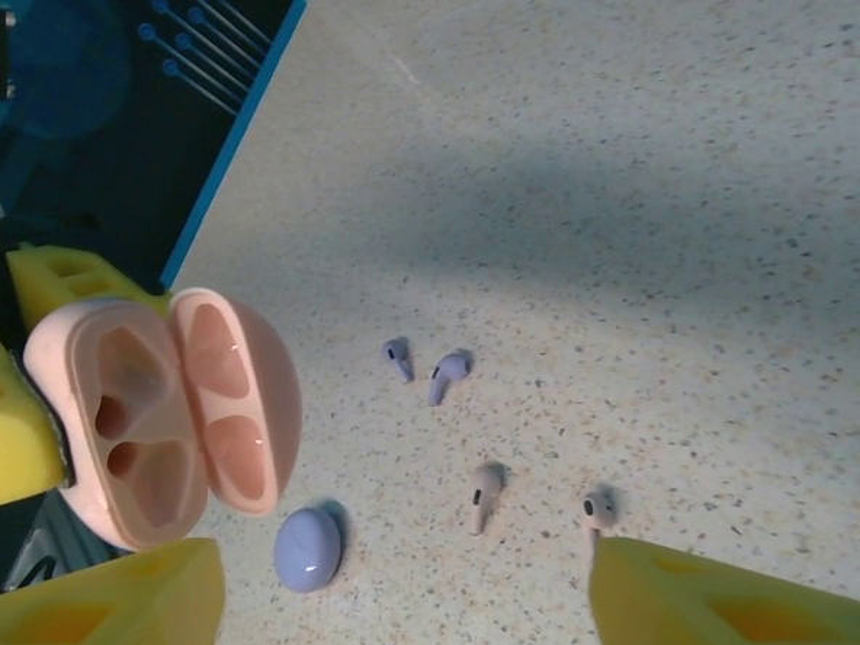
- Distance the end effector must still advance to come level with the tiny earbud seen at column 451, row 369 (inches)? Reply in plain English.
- The approach depth from the fingertips to the tiny earbud seen at column 451, row 369 is about 8.5 inches.
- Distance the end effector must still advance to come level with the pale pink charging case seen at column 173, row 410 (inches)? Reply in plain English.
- The approach depth from the fingertips to the pale pink charging case seen at column 173, row 410 is about 1.0 inches.
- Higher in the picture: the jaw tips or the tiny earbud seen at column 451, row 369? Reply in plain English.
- In the picture, the tiny earbud seen at column 451, row 369 appears higher than the jaw tips.
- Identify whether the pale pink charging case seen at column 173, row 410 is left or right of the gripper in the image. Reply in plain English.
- With respect to the fingers, the pale pink charging case seen at column 173, row 410 is located on the left.
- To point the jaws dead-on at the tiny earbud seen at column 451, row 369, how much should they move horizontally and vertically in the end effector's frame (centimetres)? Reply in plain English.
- The alignment correction needed for the tiny earbud seen at column 451, row 369 in the end effector's frame is 2.8 centimetres to the right and 7.7 centimetres down.
